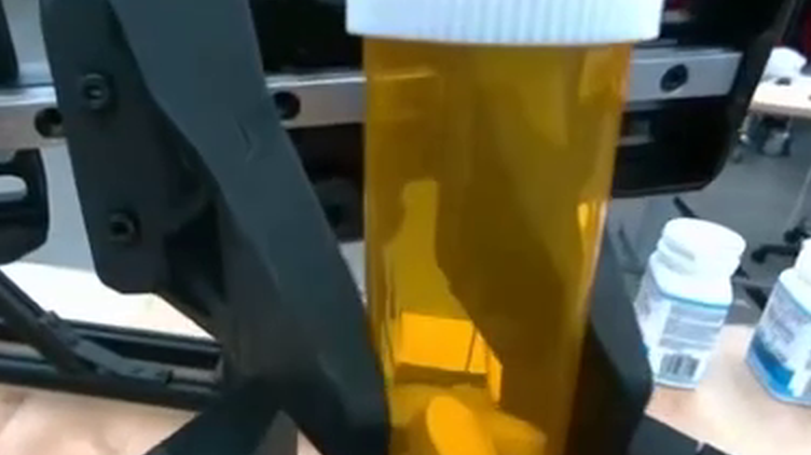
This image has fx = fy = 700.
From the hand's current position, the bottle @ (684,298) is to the right.
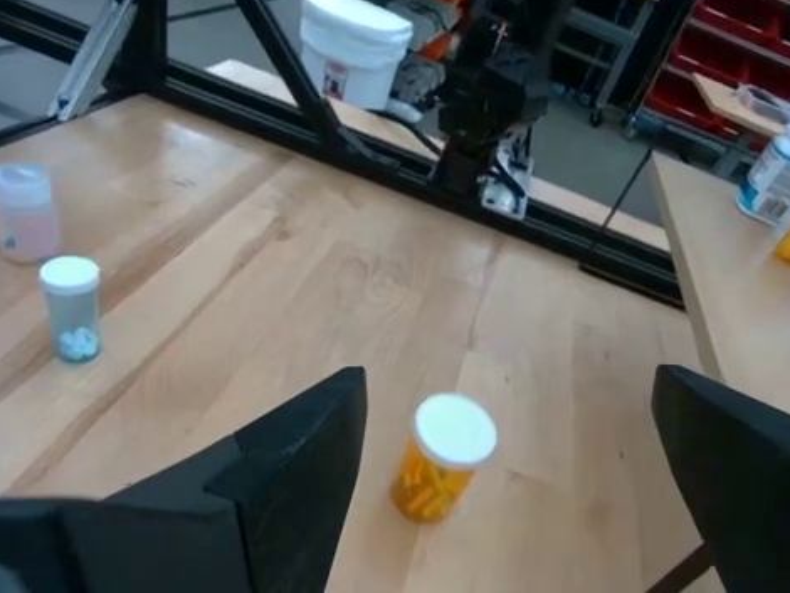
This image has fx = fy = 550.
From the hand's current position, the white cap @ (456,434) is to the left.
